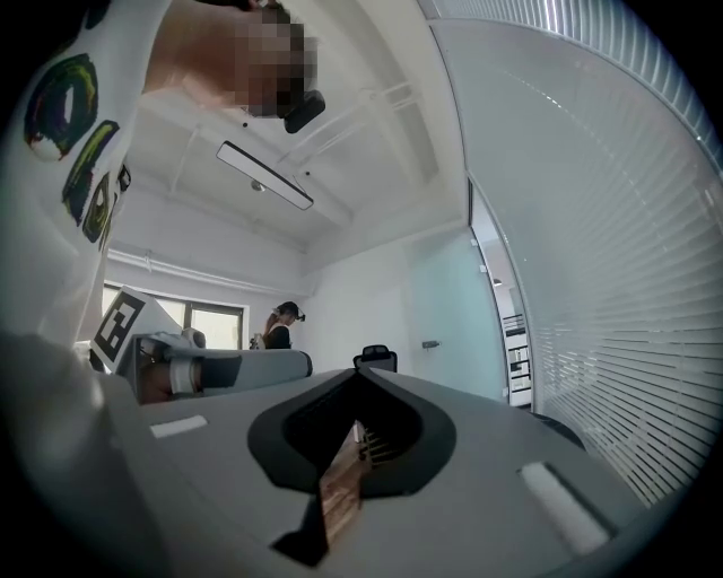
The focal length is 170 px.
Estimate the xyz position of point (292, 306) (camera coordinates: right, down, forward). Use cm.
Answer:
(-73.7, 21.8, 170.4)

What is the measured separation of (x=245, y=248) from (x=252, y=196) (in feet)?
2.877

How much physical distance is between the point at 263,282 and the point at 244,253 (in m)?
0.679

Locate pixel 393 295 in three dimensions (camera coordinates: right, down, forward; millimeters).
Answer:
(445, 135, 2395)

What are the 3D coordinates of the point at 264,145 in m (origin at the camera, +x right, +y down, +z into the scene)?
(-1.286, -1.860, 1.687)

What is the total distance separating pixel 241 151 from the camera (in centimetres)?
118.8

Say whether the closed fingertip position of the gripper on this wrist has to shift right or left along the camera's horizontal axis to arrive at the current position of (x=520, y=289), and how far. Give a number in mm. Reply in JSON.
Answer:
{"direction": "right", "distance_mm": 1026}

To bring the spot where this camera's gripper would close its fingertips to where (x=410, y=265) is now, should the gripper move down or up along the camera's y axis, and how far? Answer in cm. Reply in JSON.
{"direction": "up", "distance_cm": 33.5}

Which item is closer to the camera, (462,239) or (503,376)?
(503,376)

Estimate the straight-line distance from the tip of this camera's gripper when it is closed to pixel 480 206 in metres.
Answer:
2.164

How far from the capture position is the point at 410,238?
2444mm

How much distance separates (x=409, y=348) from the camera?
212.3cm

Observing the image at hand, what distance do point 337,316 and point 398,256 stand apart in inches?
55.06

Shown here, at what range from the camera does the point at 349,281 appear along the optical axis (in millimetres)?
2850

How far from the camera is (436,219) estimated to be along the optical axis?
2310 mm

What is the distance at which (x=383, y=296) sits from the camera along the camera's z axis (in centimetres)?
247.3

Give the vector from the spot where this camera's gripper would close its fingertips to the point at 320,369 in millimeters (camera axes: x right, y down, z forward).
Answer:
(-732, 1425, 2666)

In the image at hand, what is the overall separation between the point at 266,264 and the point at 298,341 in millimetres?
1592

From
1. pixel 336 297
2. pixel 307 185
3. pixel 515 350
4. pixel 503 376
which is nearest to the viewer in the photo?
pixel 503 376

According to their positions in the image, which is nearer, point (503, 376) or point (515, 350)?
point (503, 376)

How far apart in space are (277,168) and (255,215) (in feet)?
3.365

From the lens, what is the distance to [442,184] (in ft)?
7.884

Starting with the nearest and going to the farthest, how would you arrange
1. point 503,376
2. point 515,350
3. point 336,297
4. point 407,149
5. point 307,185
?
point 503,376
point 515,350
point 407,149
point 307,185
point 336,297

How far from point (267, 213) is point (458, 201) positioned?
3.134 meters

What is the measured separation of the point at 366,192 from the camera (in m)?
2.836

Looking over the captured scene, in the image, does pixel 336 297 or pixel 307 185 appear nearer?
pixel 307 185

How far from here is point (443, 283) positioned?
2.072 meters
